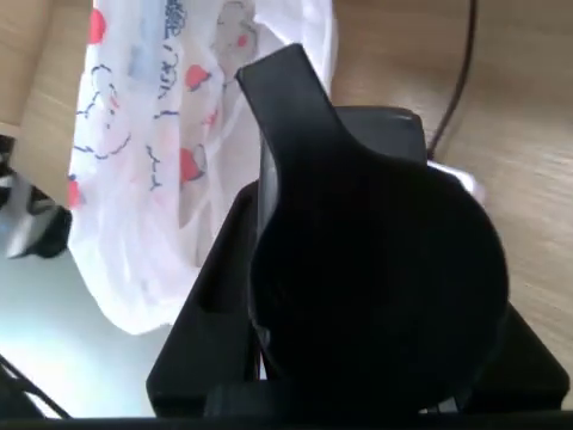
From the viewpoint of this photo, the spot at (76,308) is 167 centimeters away.
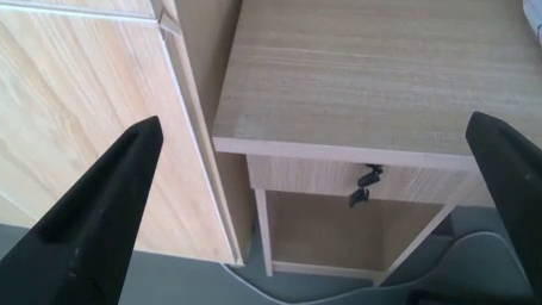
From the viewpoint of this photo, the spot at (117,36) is 33 centimeters away.
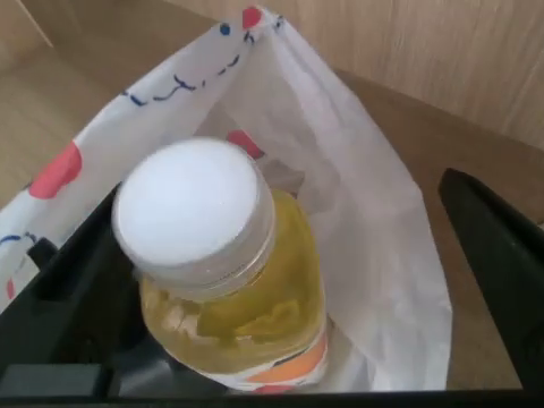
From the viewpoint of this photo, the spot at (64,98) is 38 centimeters away.
